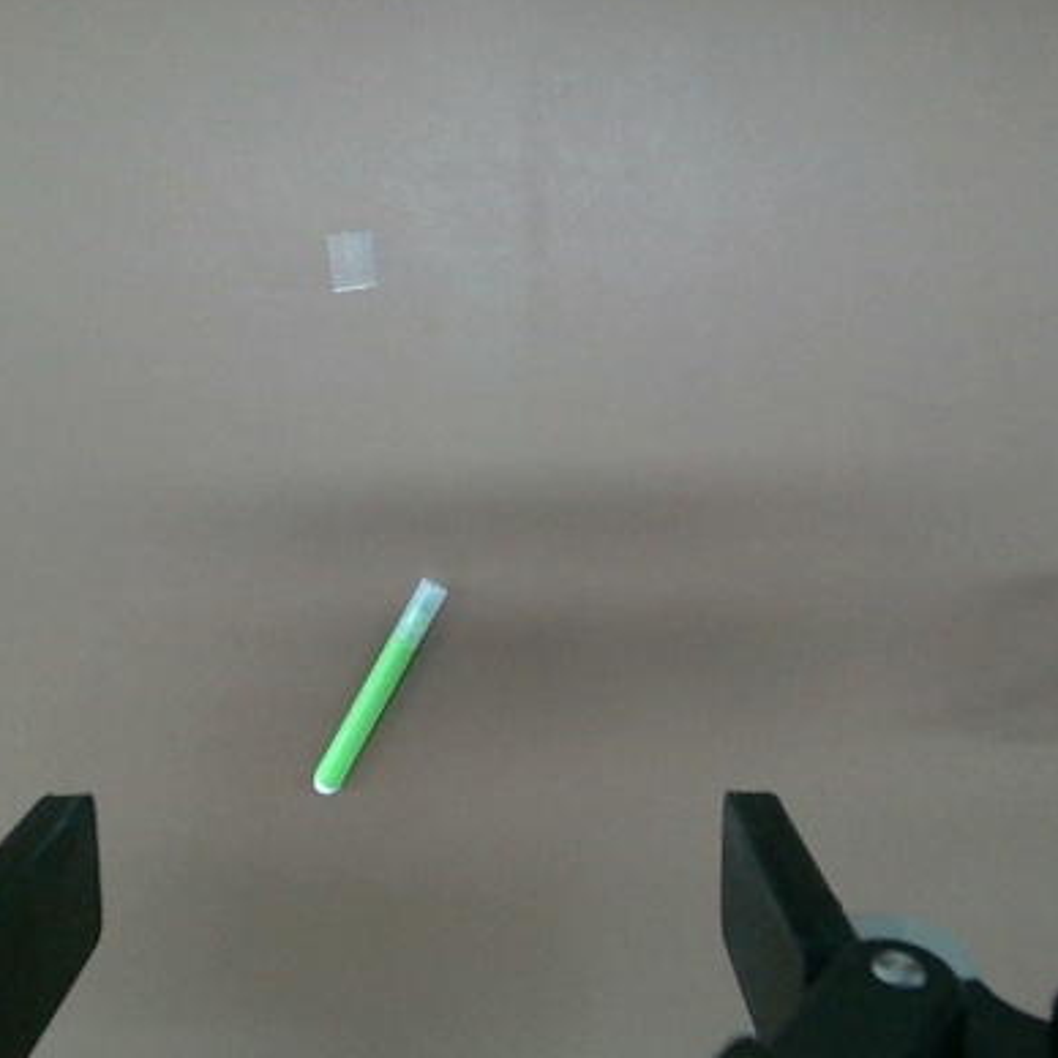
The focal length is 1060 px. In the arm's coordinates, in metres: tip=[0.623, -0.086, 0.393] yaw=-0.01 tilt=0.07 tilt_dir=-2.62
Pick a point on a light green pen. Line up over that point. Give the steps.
Light green pen: pixel (380, 688)
Where the gripper would land: (507, 438)
Offset right in the image ≈ -0.072 m
Offset up in the image ≈ -0.136 m
Image right, in the arm's axes = (cos(yaw), sin(yaw)) = (cos(-0.01), sin(-0.01)) = (1.000, -0.010)
Image up, in the arm's axes = (-sin(yaw), cos(yaw)) = (0.010, 1.000)
Move = offset right × image right + offset up × image up = -0.072 × (1.000, -0.010) + (-0.136) × (0.010, 1.000) = (-0.073, -0.135) m
New position = tip + move = (0.623, -0.086) + (-0.073, -0.135) = (0.550, -0.221) m
Length of the move = √((-0.073)² + (-0.135)²) = 0.153 m
Lined up before moving (within 0.02 m)? 0.153 ≥ 0.02, so no
